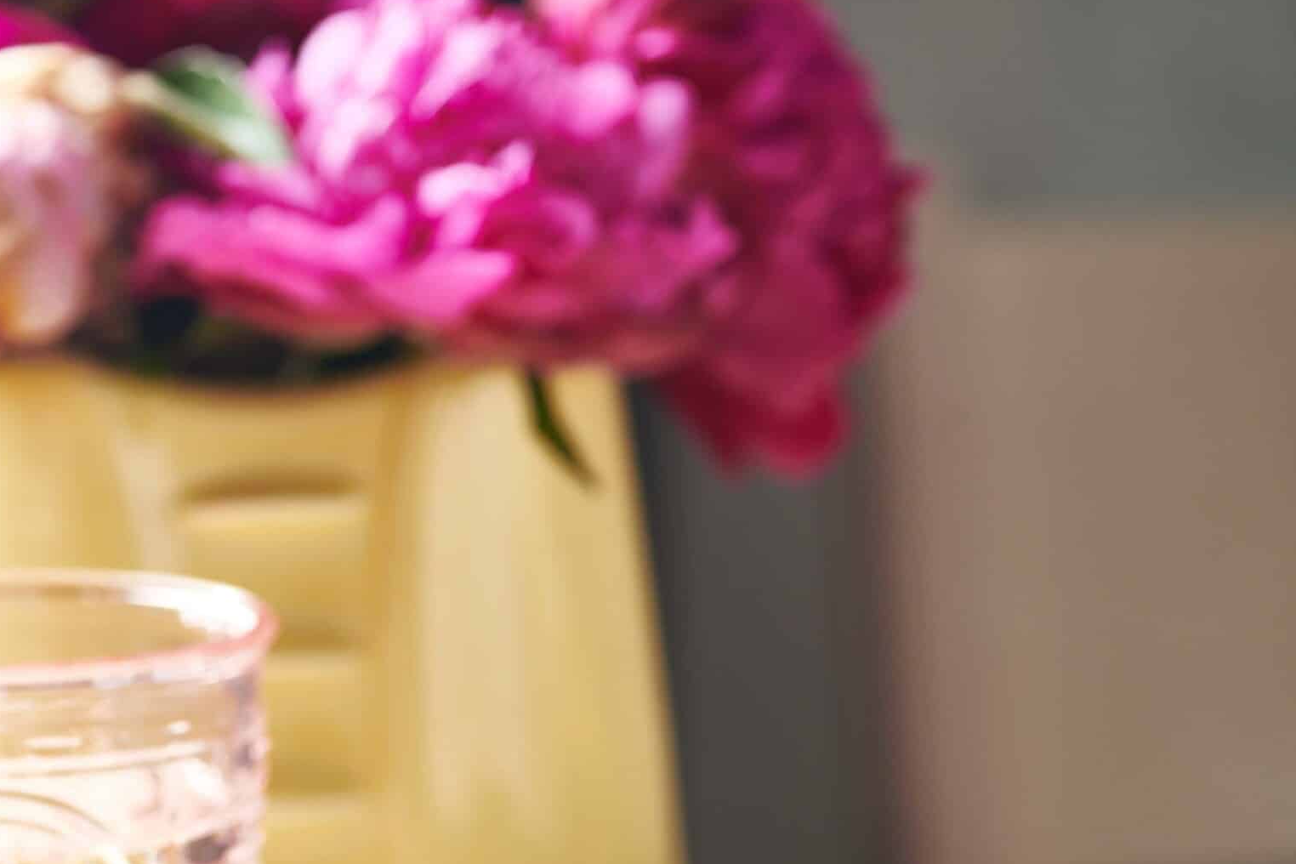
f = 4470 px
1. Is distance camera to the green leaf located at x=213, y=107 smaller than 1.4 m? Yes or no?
yes
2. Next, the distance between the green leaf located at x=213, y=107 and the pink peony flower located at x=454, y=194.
The distance of the green leaf located at x=213, y=107 from the pink peony flower located at x=454, y=194 is about 0.070 m.
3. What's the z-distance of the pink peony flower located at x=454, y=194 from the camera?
The range from the camera to the pink peony flower located at x=454, y=194 is 0.851 m.
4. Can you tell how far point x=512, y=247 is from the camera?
The distance between the lens and point x=512, y=247 is 0.858 m.
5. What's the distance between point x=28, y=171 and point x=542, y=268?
Point x=28, y=171 and point x=542, y=268 are 0.100 m apart.
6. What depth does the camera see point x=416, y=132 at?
Point x=416, y=132 has a depth from the camera of 0.863 m.
